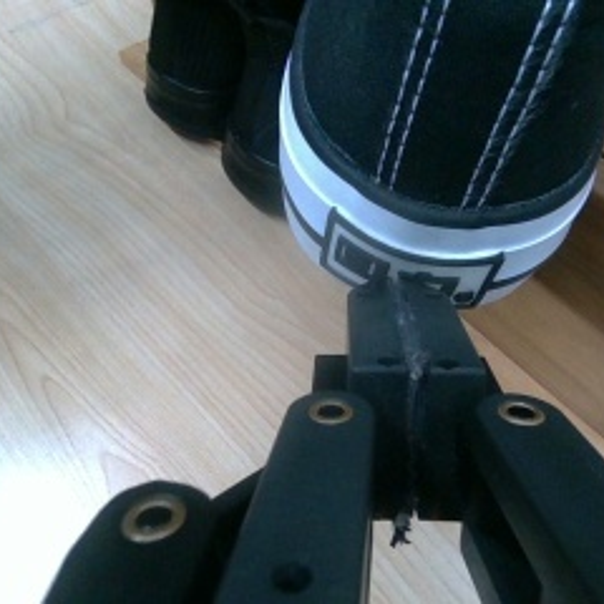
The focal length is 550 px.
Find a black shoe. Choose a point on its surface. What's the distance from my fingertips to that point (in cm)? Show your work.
Where the fingertips would meet: pixel (382, 333), depth: about 11.2 cm
Black shoe: pixel (444, 96), depth: about 11.8 cm
Ahead = object depth - fingertip depth = 11.8 - 11.2 = 0.6 cm
Right of the fingertips: about 1.4 cm
Down from the fingertips: about -5.1 cm
Straight-line distance = sqrt(ahead^2 + right^2 + down^2) = sqrt(0.6^2 + 1.4^2 + (-5.1)^2) = 5.3 cm
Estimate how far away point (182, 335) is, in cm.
32.5
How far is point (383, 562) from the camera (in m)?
0.272
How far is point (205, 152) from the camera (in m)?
0.396
